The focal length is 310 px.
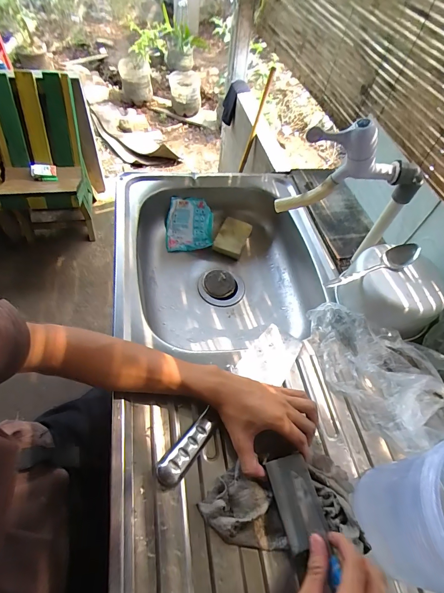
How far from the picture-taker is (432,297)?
489 mm

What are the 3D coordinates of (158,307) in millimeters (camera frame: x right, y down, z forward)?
(-132, 22, 644)

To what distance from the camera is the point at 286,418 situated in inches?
15.12

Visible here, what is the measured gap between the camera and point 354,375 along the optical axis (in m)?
0.475

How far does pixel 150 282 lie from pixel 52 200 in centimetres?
90.3

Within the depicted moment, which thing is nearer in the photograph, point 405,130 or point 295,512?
point 295,512

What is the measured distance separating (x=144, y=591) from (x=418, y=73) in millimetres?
1057

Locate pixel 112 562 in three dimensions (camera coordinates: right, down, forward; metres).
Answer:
(-0.121, 0.294, 0.344)

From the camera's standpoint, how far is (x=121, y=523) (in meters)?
0.363

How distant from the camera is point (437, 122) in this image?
65.2 cm

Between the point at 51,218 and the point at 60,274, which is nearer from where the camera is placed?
the point at 60,274

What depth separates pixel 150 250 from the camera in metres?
0.704

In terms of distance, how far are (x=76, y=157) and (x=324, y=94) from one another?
1.173 meters

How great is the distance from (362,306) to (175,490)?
1.252 ft

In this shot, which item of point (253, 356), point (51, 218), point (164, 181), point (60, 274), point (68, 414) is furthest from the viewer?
point (51, 218)

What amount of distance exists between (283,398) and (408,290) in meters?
0.275

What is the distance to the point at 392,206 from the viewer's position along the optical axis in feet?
1.629

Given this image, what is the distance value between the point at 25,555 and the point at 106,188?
5.870ft

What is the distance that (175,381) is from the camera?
0.408 meters

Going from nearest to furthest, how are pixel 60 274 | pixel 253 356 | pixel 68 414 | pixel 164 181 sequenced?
pixel 253 356 < pixel 68 414 < pixel 164 181 < pixel 60 274

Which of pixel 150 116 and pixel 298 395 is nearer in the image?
pixel 298 395

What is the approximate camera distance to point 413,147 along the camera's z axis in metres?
0.720

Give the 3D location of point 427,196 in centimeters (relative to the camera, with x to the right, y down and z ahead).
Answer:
(36.9, -18.0, 55.8)
